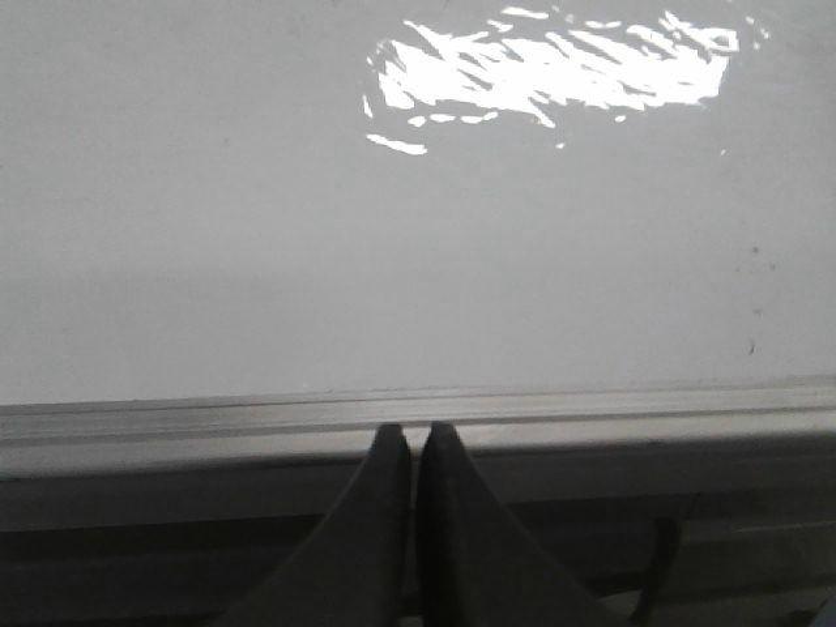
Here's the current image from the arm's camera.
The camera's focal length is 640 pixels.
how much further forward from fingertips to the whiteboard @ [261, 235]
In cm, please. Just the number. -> 8.1
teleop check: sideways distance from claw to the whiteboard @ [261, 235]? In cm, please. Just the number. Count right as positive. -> -4.3
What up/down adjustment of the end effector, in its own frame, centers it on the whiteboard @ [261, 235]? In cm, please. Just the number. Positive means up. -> 2.1
